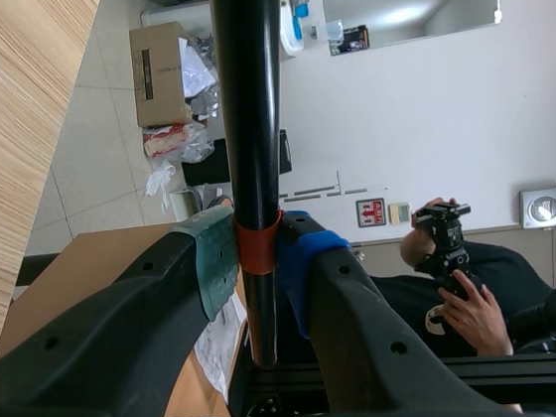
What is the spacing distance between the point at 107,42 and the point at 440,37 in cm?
160.0

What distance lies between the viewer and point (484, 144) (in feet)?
6.74

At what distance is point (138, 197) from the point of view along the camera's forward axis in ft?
5.70

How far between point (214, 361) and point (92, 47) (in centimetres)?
142.7

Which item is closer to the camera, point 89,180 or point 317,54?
point 89,180

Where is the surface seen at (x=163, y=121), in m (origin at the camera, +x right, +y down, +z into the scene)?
(-0.518, -0.394, 1.785)

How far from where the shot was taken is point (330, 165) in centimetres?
223.5

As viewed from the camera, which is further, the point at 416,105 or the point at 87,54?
the point at 416,105

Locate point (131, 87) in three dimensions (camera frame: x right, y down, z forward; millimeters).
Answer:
(-659, -545, 1777)

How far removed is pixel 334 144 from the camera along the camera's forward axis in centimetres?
220.3

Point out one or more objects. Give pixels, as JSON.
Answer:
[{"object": "black rod", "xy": [243, 95]}]

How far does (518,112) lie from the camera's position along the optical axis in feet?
6.50

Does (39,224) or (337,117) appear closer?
(39,224)

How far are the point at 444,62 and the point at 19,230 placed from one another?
7.047 feet

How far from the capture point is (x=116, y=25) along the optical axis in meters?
1.72

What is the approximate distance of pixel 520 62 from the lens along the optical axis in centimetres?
192.3

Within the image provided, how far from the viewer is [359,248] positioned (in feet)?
7.66

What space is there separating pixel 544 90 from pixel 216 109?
5.515 ft
